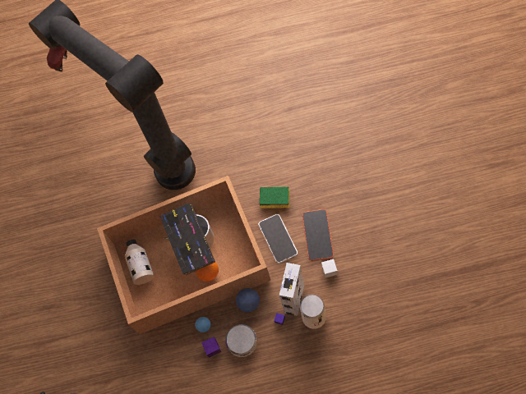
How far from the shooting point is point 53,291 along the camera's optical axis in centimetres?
222.1

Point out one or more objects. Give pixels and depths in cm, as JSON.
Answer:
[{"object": "block", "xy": [329, 268], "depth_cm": 212.4}, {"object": "phone", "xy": [278, 239], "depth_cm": 220.4}]

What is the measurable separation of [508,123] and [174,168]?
1.004 metres

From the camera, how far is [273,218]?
223.1 cm

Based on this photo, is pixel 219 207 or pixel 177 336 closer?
pixel 177 336

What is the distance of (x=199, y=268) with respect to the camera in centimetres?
211.3

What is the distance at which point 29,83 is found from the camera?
2.522 m

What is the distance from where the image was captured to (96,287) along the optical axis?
2.212 meters

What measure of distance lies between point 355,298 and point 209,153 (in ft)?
2.092

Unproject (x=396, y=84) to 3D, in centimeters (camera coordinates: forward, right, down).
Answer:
(237.7, 41.7, -35.3)

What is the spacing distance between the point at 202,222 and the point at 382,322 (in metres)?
0.586

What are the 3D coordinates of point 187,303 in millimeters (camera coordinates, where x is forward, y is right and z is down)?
(2069, -204, 289)

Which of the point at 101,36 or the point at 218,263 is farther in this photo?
the point at 101,36

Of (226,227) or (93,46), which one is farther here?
(226,227)

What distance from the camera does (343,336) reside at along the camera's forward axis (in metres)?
2.082

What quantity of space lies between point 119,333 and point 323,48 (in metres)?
1.096

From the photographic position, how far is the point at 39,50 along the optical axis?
257.2 centimetres

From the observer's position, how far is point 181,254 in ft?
6.887
